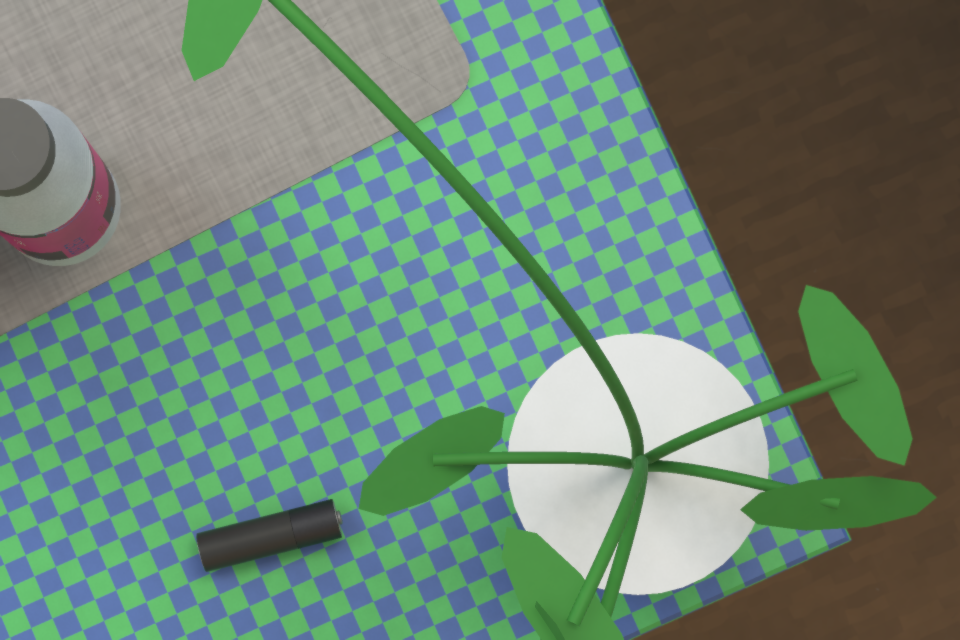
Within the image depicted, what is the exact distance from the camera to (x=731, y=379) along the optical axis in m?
0.939

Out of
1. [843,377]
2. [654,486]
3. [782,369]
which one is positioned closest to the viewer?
[843,377]

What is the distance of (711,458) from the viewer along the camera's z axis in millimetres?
936

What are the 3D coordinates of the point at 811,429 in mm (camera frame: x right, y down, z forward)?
(206, 68, 1755)

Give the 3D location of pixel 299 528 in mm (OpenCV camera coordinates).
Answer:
(-64, 73, 997)

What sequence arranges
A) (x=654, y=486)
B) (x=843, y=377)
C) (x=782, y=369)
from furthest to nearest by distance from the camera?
1. (x=782, y=369)
2. (x=654, y=486)
3. (x=843, y=377)

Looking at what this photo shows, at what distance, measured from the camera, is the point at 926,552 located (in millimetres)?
1746

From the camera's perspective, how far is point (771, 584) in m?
1.744

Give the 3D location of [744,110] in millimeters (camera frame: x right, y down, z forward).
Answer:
(166, -132, 1781)

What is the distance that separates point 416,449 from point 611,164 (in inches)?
7.29

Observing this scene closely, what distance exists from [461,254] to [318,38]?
0.334 m

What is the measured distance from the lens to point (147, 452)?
1.015m

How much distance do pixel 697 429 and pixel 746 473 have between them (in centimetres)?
5.2

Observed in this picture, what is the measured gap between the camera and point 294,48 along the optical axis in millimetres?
1031

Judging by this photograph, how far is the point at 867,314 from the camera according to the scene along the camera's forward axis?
176.4 cm

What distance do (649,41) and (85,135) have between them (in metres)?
0.806

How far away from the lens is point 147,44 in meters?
1.032

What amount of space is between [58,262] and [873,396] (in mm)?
311

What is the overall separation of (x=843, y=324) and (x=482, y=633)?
207 mm

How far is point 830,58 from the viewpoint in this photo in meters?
1.784

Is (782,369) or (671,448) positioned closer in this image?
(671,448)
